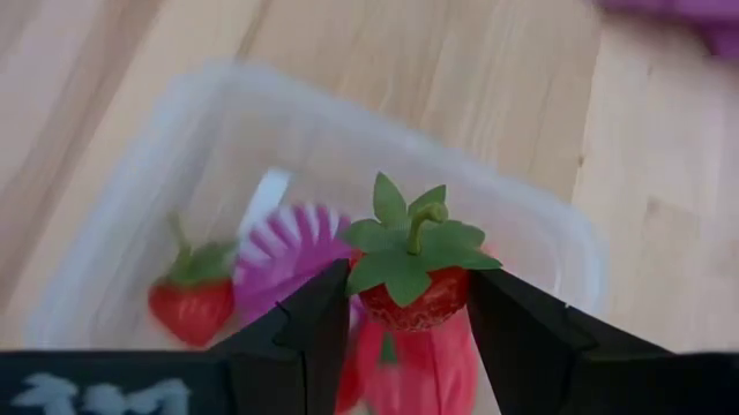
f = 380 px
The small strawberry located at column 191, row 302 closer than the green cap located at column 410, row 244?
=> Nope
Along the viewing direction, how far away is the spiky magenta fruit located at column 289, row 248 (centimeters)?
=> Close to 13.9 cm.
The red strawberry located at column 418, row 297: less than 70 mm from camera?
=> Nope
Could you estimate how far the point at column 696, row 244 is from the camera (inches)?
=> 8.5 in, roughly.
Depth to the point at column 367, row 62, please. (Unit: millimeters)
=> 198 mm.
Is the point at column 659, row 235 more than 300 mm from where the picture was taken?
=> Nope
